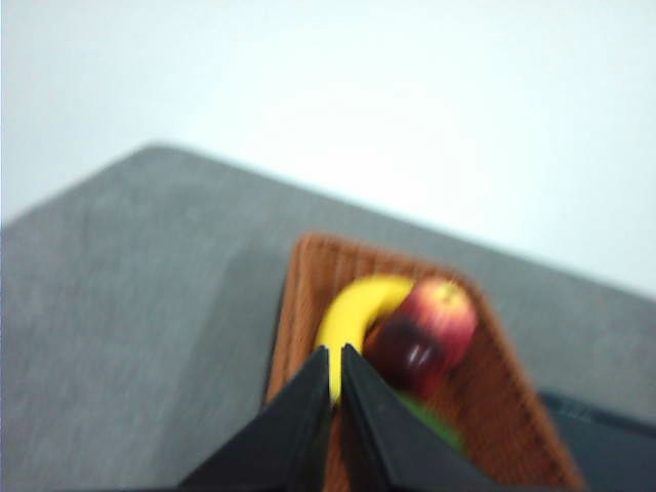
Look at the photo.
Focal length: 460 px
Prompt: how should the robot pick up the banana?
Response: grip it gently around the middle so it doesn't get squashed or slip.

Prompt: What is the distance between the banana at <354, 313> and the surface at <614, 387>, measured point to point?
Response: about 33.2 centimetres

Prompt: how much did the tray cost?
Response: there's no way to tell its price from the photo.

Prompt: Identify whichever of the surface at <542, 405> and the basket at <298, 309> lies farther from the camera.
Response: the surface at <542, 405>

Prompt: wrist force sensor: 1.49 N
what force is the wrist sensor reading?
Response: 1.49 N

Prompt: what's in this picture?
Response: a robot's dark gripper is over a reddish-brown tray holding a banana, a red fruit, a dark maroon fruit and something green, on a grey surface with a pale background.

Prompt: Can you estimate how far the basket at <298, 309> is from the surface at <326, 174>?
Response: about 44.4 centimetres

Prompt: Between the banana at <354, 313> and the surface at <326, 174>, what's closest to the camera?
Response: the banana at <354, 313>

